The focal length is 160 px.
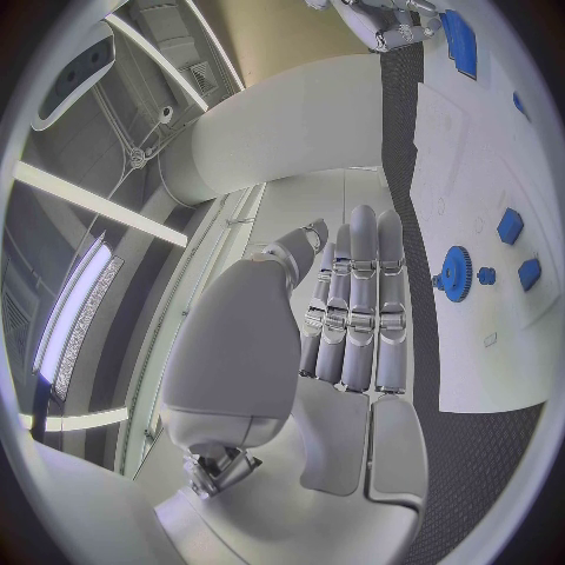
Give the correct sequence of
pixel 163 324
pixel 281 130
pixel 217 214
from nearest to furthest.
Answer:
pixel 281 130, pixel 163 324, pixel 217 214

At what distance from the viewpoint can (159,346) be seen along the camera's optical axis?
1.19m

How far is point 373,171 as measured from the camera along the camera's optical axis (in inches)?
52.49

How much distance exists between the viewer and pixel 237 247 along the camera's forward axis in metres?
1.67

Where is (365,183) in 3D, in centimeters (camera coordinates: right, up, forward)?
(77.1, 78.0, 131.4)

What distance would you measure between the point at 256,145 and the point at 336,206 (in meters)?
0.78

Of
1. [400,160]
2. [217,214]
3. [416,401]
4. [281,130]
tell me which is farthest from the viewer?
[217,214]

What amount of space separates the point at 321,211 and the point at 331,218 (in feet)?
0.36

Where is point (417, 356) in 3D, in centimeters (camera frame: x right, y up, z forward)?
(30.7, -13.3, 28.5)

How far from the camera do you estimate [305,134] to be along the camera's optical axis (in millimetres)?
904

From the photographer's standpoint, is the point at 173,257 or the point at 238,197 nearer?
the point at 173,257

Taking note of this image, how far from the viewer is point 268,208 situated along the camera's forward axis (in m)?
1.54

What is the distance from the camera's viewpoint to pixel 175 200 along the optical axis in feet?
5.04

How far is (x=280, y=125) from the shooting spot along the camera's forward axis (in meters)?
0.90

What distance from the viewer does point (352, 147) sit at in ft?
2.85

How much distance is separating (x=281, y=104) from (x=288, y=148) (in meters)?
0.27

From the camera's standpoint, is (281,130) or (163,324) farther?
(163,324)

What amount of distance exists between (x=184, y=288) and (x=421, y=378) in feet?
5.75

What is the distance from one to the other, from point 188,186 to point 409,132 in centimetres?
180.7

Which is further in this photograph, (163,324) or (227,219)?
(227,219)

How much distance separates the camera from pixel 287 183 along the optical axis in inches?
63.63

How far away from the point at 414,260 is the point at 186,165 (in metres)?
1.81

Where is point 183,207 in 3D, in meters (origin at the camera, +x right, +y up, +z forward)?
(-1.242, 0.749, 1.643)
